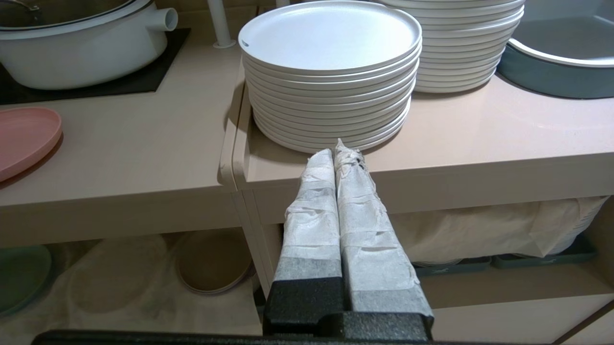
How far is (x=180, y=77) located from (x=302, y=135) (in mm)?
357

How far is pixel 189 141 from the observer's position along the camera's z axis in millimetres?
451

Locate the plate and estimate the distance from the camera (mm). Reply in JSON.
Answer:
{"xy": [24, 139], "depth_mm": 479}

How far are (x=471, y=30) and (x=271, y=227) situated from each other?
1.345 ft

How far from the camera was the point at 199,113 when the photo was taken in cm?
50.3

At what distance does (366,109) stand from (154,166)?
0.290 m

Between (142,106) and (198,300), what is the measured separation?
44.8 centimetres

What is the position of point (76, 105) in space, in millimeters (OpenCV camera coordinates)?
(-421, -122, 552)

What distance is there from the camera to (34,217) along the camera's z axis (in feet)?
1.310

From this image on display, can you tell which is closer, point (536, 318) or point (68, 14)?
point (68, 14)

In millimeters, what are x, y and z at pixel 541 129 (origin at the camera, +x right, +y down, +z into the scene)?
(329, -62, 431)

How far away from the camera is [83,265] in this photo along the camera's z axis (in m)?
0.795

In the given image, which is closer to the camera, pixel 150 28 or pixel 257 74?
pixel 257 74

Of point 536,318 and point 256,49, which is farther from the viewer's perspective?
point 536,318

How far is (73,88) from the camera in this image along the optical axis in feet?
1.942

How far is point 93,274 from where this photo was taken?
777 mm

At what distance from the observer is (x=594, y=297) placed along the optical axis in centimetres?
73.7

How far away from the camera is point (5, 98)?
0.578 m
